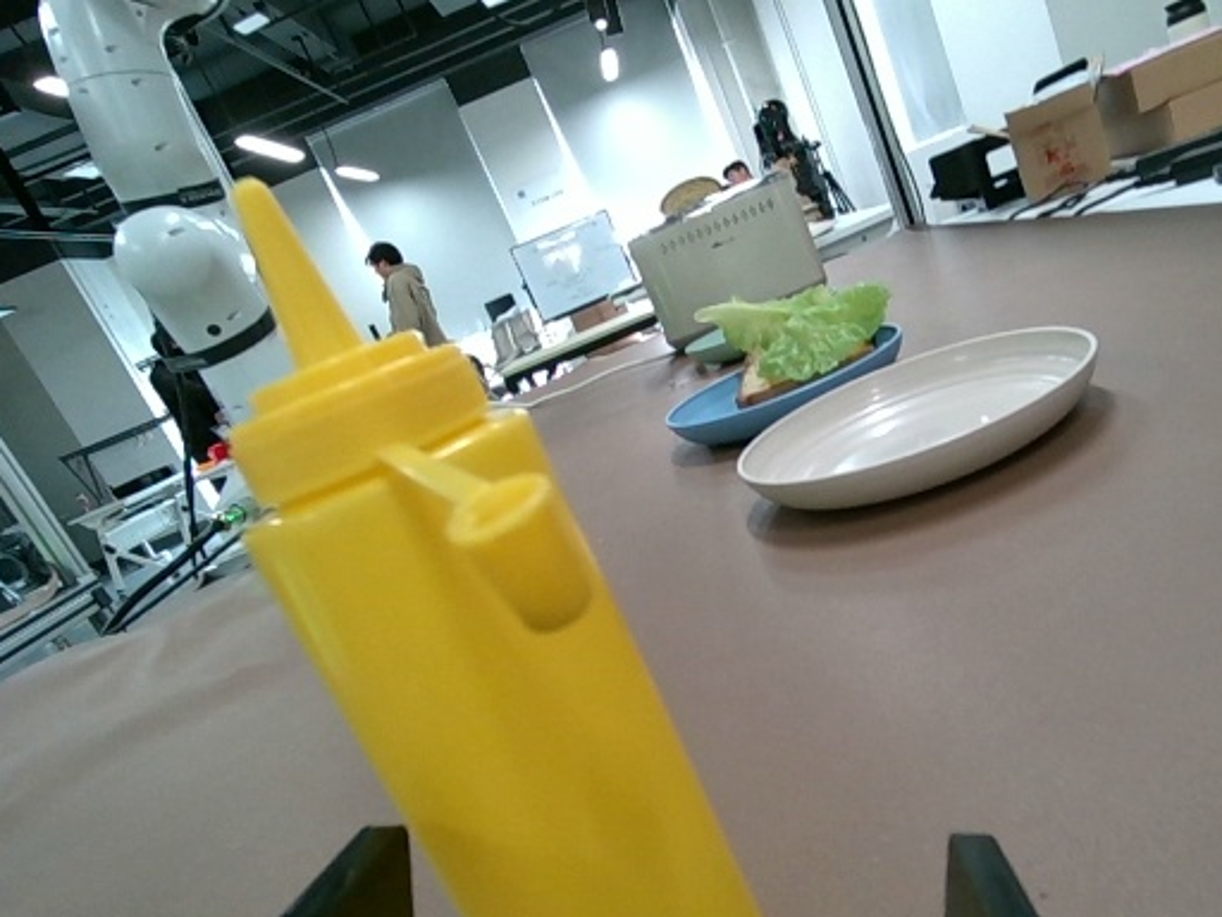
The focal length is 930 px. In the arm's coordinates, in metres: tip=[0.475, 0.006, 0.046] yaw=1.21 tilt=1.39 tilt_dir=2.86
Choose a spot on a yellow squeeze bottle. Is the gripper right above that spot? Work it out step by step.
Yellow squeeze bottle: at (421, 550)
Spot straight below the gripper: (687, 854)
Gap right in the image ~ -0.007 m
Gap up in the image ~ -0.018 m (measured parallel to the ground, though from here the point appears above the landing spot)
Image right, in the arm's axes = (cos(yaw), sin(yaw)) = (cos(1.21), sin(1.21)) = (0.353, 0.936)
Image up, in the arm's axes = (-sin(yaw), cos(yaw)) = (-0.936, 0.353)
Move = gap right * image right + gap up * image up = -0.007 * (0.353, 0.936) + (-0.018) * (-0.936, 0.353) = (0.014, -0.013) m
Target = tip + move = (0.475, 0.006) + (0.014, -0.013) = (0.489, -0.007) m
Distance to move = sqrt(0.014**2 + (-0.013)**2) = 0.019 m
Lined up (within 0.02 m)? 0.019 < 0.02, so yes
